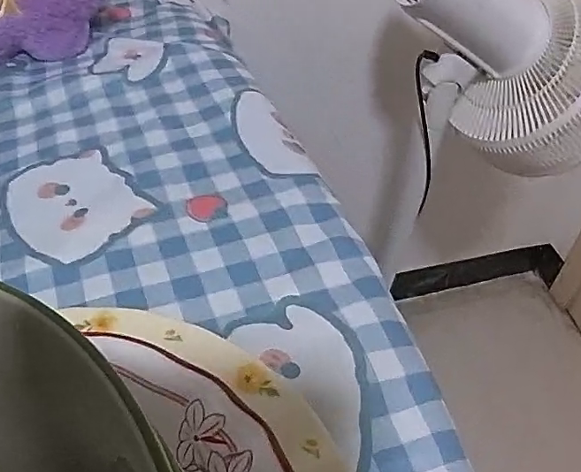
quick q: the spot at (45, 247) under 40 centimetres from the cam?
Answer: Yes
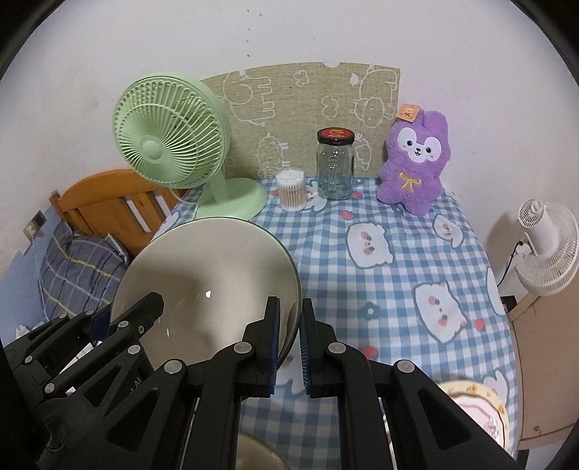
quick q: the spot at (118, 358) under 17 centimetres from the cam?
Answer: Yes
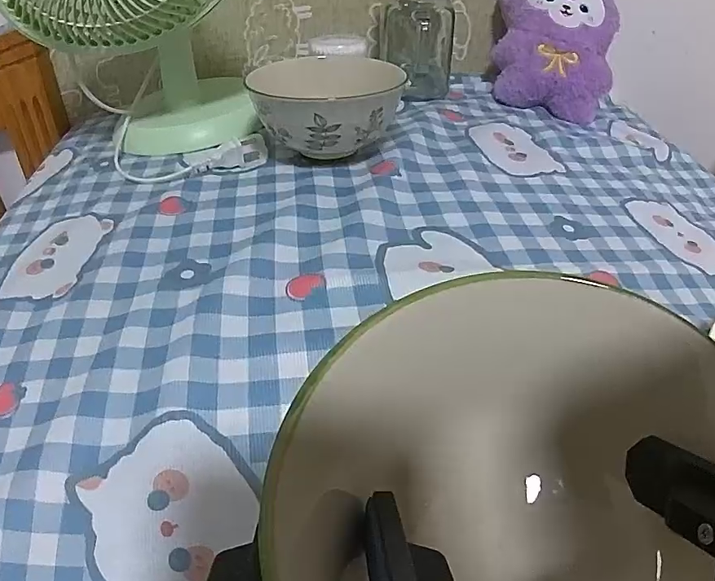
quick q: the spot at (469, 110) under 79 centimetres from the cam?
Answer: Yes
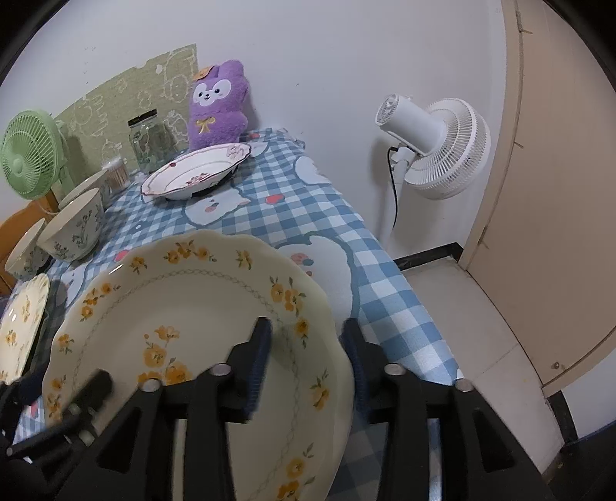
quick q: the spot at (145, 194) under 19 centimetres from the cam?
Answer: No
